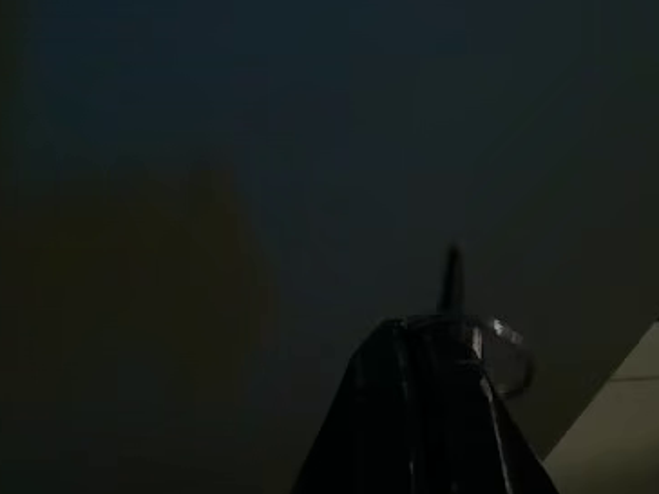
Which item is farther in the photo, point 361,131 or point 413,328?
point 361,131

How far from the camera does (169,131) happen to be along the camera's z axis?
273 millimetres

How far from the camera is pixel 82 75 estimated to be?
25.0cm

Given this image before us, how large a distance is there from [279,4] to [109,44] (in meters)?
0.058

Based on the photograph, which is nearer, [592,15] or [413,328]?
[413,328]

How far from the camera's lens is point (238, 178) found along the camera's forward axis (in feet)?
0.976

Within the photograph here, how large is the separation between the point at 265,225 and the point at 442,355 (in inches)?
9.13

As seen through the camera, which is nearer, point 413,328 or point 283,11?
point 413,328

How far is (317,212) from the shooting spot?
323 mm

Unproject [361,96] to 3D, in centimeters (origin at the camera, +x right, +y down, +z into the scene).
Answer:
(1.2, -5.8, 28.2)

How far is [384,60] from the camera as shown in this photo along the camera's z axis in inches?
10.74

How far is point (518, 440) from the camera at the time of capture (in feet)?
0.268

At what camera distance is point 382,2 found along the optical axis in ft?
0.838

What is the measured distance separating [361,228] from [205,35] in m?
0.121

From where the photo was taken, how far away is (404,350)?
0.098 metres

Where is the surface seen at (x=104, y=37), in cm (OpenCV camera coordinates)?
(-7.4, -6.9, 24.2)

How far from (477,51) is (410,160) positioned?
55 mm

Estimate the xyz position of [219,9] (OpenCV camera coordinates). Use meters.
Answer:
(-0.037, -0.079, 0.244)

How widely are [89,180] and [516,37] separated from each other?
0.568 ft

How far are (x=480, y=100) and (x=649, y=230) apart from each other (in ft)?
0.511

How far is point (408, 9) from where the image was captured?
26.0 centimetres
